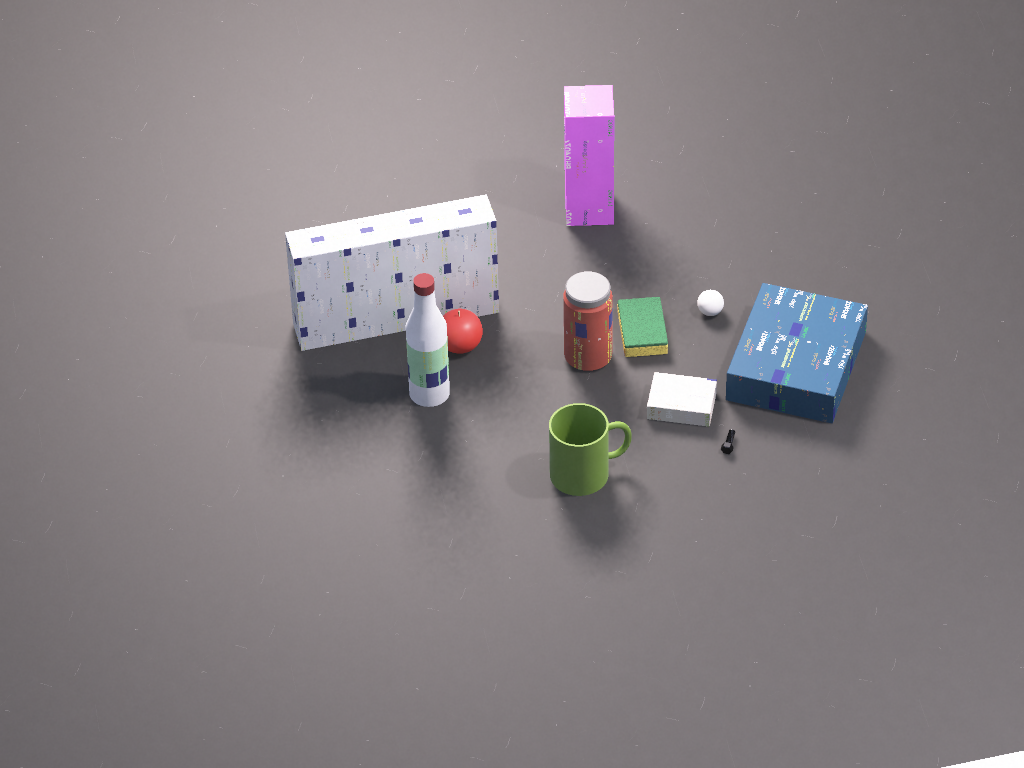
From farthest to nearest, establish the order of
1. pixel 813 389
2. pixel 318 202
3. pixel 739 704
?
pixel 318 202 > pixel 813 389 > pixel 739 704

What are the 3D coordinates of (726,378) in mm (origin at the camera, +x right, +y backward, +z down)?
(315, -5172, -8)

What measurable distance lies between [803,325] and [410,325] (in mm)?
591

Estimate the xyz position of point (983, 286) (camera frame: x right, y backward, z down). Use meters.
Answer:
(0.717, -5.362, -0.148)

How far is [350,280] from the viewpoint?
5216 mm

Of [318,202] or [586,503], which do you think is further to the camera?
[318,202]

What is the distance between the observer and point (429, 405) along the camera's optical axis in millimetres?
5206

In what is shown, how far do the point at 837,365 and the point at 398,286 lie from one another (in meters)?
0.662

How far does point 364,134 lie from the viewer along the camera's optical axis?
18.475 feet

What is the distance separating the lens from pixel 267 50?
578.0 cm

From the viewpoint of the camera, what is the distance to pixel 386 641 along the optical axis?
4894mm

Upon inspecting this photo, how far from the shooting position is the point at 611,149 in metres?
5.360

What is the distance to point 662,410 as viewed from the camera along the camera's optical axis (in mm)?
5162

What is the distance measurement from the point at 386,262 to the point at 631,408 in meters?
0.421

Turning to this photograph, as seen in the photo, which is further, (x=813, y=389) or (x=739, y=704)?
(x=813, y=389)

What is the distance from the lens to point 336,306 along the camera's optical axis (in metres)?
5.246

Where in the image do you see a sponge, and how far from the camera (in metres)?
[642, 327], 5.279 metres

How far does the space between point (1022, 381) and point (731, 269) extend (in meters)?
0.487
